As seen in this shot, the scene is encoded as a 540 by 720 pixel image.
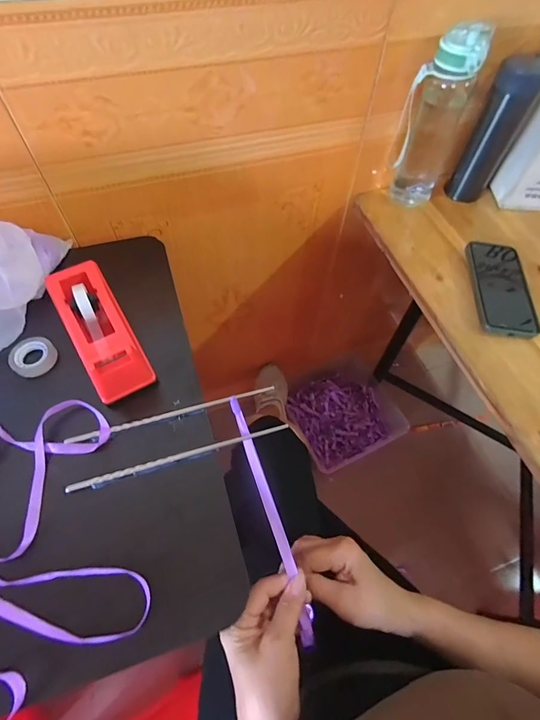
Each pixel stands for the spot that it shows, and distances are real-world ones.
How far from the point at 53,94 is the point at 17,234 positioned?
0.525 feet

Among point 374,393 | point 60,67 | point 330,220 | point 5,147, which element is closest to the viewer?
point 60,67

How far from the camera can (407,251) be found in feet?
1.897

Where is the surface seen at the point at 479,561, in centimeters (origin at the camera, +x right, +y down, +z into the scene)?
(59.4, 57.1, 103.5)

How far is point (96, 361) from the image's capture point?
35.5 cm

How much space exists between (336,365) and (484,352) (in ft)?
2.458

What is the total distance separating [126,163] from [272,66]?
221 mm

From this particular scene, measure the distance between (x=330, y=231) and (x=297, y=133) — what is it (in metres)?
0.204

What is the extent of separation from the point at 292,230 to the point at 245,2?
0.324 metres

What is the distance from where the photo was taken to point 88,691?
2.814 feet

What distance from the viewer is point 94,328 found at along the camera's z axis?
1.239 feet

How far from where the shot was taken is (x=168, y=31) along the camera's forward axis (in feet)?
1.266

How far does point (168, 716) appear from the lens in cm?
66.5

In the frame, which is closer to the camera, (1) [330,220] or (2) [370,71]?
(2) [370,71]

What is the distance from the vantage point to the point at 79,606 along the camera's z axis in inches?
14.72

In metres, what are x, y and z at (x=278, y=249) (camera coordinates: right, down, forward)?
(0.016, -0.210, 0.694)

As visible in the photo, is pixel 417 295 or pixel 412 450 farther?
pixel 412 450

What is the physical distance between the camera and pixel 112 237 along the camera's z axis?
21.84 inches

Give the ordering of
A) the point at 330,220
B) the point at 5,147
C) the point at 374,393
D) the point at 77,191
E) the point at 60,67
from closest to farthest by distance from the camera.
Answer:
the point at 60,67
the point at 5,147
the point at 77,191
the point at 330,220
the point at 374,393

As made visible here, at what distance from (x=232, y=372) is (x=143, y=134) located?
0.668 meters

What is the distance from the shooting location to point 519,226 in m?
0.603

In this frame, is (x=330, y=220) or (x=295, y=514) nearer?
(x=295, y=514)

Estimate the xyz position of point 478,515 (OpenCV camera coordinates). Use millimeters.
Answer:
(633, 473, 1112)
